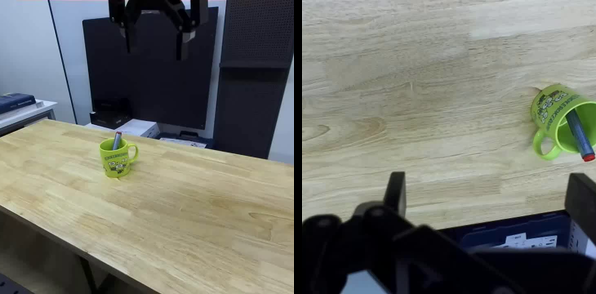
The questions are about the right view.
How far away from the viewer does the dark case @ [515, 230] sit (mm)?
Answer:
968 millimeters
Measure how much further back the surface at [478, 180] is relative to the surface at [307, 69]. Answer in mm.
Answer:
151 millimeters
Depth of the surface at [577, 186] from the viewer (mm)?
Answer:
152 millimeters
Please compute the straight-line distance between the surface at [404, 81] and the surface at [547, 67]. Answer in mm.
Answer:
240 millimeters
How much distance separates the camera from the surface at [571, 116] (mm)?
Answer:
499 millimeters
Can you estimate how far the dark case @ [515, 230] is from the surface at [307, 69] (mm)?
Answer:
776 millimeters
